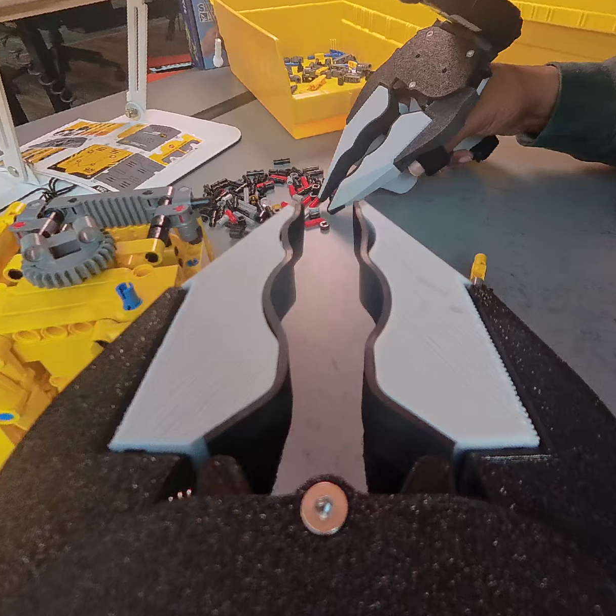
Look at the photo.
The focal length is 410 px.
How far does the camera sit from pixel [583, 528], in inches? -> The z-distance from the camera to pixel [583, 528] is 2.2 inches.
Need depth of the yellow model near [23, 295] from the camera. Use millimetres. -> The z-distance from the camera to the yellow model near [23, 295] is 142 millimetres.
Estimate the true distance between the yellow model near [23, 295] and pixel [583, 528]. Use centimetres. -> Between the yellow model near [23, 295] and pixel [583, 528], the distance is 15.9 centimetres.
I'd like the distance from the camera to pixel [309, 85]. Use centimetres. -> Looking through the camera, pixel [309, 85] is about 51.6 centimetres away.
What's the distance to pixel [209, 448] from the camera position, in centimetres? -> The distance between the lens and pixel [209, 448] is 6.9 centimetres.
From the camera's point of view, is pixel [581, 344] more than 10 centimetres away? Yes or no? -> Yes.
